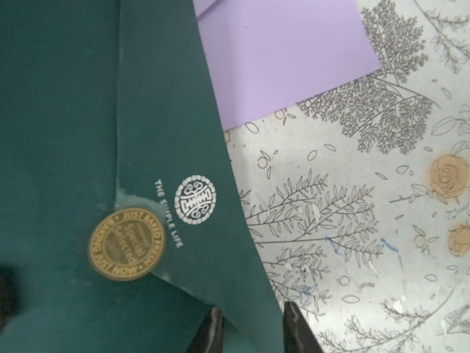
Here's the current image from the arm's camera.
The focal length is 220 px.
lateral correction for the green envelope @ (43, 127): 6.2 centimeters to the left.
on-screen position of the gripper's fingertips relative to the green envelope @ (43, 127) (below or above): Below.
